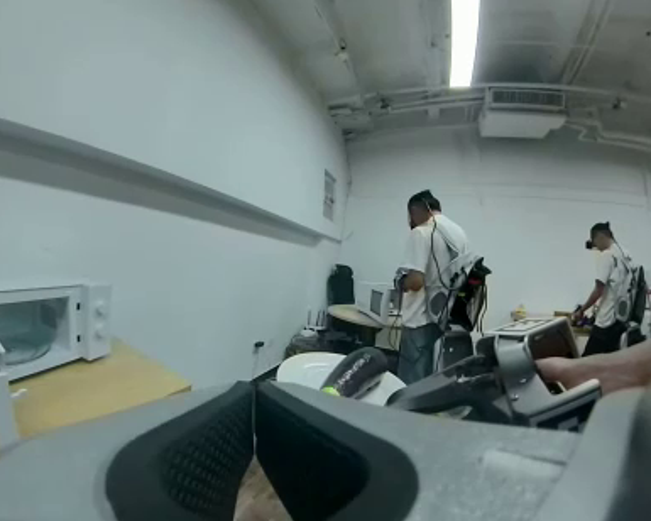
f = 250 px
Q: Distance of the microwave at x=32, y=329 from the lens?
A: Approx. 486 millimetres
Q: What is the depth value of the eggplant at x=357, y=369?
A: Approx. 291 millimetres
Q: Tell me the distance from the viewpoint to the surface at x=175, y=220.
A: Approx. 1193 millimetres
